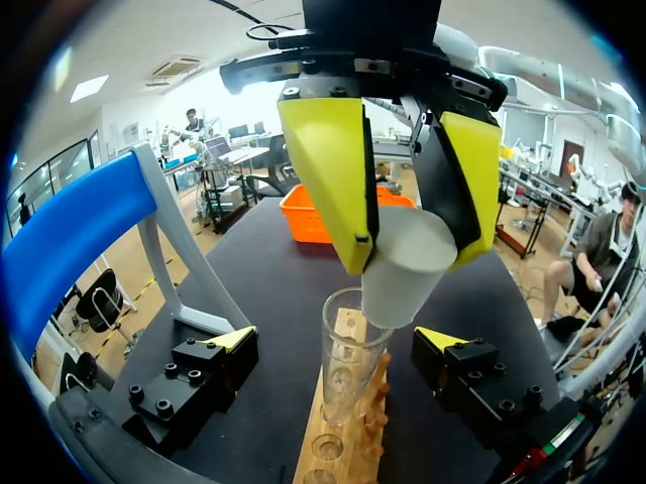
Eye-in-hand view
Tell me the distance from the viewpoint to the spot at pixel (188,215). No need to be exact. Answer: approx. 2.5 m
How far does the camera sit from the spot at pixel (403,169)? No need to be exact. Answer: approx. 4.1 m
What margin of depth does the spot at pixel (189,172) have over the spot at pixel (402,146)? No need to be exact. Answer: approx. 1.7 m
